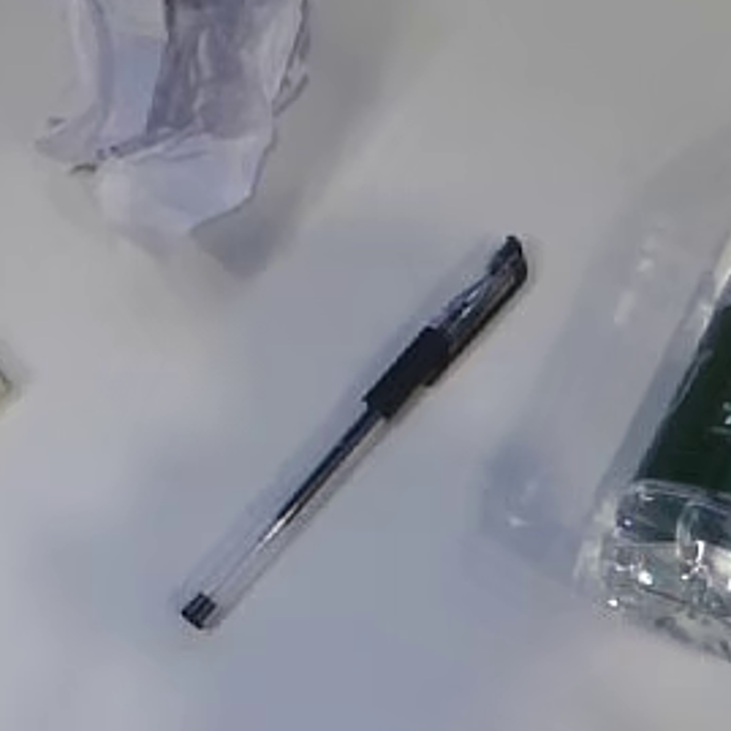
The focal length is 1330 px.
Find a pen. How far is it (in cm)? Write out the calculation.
Location: (422, 362)
Opposite edges: (190, 621), (523, 251)
Span in the image = sqrt((523 - 190)^2 + (621 - 251)^2) = 498 px
Real span: about 14.7 cm
Distance from the camera = focal length * real span / span in the image = 1330 * 14.7 / 498 = 39.3 cm
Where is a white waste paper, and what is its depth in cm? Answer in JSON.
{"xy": [180, 14], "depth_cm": 39.9}
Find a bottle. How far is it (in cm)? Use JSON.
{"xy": [729, 550], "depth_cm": 32.8}
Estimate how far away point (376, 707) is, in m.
0.378
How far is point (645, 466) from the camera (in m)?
0.348
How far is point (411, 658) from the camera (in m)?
0.380
